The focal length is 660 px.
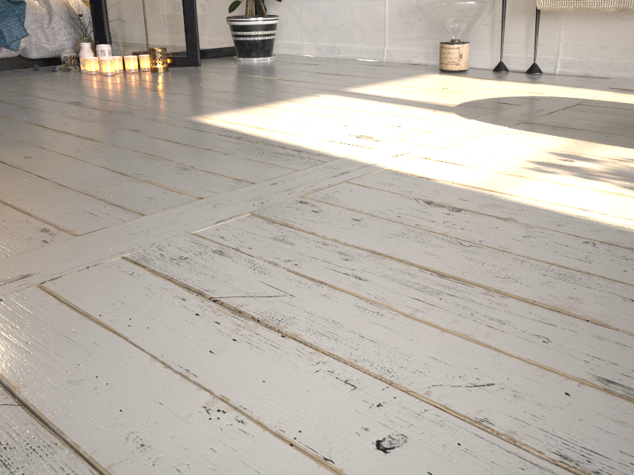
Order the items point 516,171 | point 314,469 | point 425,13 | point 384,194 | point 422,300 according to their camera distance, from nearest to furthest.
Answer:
point 314,469, point 422,300, point 384,194, point 516,171, point 425,13

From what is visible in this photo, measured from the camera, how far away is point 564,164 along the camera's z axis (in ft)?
5.76

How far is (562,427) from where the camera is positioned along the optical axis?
0.74 metres

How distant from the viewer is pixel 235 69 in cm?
400

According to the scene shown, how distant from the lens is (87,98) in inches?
120

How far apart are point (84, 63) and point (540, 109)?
2777 millimetres

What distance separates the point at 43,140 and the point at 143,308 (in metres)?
1.41

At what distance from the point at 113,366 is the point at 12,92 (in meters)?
2.85

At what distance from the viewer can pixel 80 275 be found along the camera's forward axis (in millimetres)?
1170

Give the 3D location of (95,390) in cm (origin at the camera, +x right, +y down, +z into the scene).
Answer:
(-27, 19, 84)

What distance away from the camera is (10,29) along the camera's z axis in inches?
157

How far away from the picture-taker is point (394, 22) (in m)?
4.15

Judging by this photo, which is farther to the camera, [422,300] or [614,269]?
[614,269]

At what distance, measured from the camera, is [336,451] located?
2.36ft

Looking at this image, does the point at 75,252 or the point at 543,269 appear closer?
the point at 543,269

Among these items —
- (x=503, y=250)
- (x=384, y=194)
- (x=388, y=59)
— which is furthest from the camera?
(x=388, y=59)

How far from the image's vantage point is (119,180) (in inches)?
68.8

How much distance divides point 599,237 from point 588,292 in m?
0.26

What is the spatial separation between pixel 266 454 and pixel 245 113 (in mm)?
2032

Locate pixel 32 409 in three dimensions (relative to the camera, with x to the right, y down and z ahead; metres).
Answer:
(-0.34, 0.20, 0.82)

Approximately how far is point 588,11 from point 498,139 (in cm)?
171

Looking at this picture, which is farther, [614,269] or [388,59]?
[388,59]

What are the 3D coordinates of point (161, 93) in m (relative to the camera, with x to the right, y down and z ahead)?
(-0.74, -0.69, 3.15)
